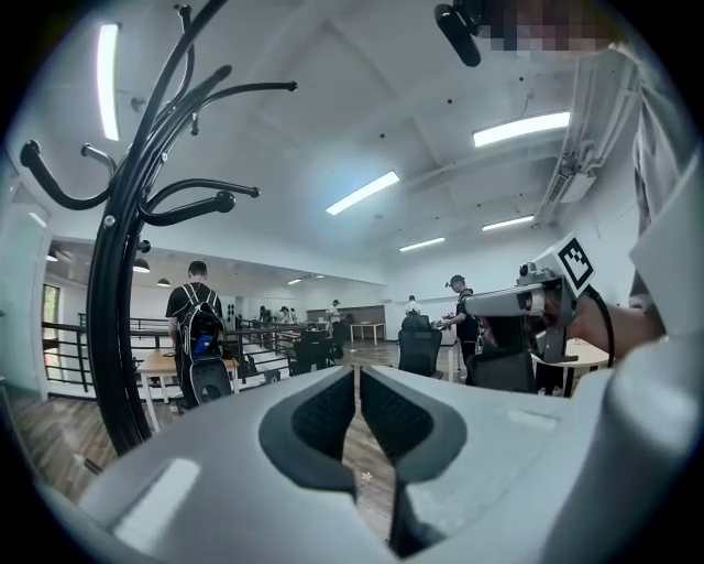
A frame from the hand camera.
> Could you estimate how far the surface at (400,217) is from the camera?
About 3.72 m
> Distance of the surface at (496,381) from the lens?
About 0.76 m
> Work out how far the surface at (407,263) is from the camera's viewpoint.
About 5.18 m
> Of the surface at (292,258) and the surface at (472,273), which lies nearer to the camera?
The surface at (292,258)
